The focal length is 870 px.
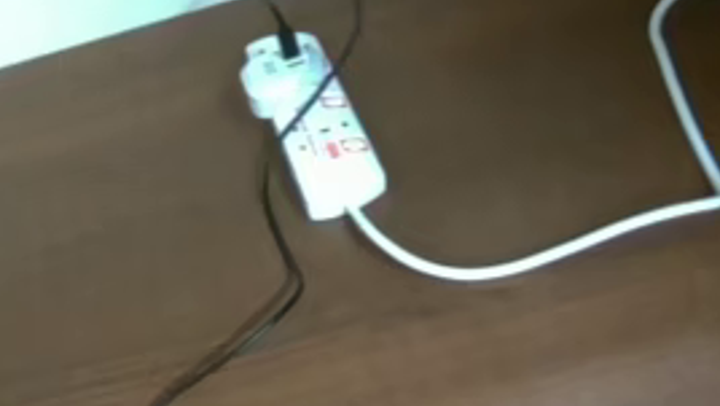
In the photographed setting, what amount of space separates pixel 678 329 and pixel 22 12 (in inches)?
24.64

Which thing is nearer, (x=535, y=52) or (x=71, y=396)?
(x=71, y=396)

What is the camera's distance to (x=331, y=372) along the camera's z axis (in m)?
0.610

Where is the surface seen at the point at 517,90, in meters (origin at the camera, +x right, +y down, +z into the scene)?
(0.127, -0.095, 0.775)

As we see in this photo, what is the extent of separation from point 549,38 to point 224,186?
0.318 m

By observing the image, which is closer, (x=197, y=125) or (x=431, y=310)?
(x=431, y=310)

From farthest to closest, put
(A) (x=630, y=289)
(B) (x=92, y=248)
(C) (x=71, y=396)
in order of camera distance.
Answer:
(B) (x=92, y=248) → (A) (x=630, y=289) → (C) (x=71, y=396)

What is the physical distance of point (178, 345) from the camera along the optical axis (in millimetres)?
626

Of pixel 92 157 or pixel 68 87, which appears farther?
pixel 68 87

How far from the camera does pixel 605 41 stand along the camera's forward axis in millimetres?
806

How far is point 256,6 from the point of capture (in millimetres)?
879

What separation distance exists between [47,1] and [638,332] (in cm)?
59.2

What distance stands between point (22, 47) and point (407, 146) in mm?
404

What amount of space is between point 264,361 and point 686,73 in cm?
42.1

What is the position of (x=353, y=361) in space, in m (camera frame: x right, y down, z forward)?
(-0.007, 0.109, 0.614)

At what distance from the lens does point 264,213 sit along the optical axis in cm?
70.2

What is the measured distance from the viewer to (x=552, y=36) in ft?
2.673

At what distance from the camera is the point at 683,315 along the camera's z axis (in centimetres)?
62.7

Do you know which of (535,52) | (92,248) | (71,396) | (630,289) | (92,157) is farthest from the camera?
(535,52)

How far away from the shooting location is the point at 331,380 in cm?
60.5

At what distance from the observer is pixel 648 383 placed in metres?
0.597

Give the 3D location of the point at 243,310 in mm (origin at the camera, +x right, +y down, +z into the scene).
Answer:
(-88, 80, 643)

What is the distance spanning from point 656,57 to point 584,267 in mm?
230
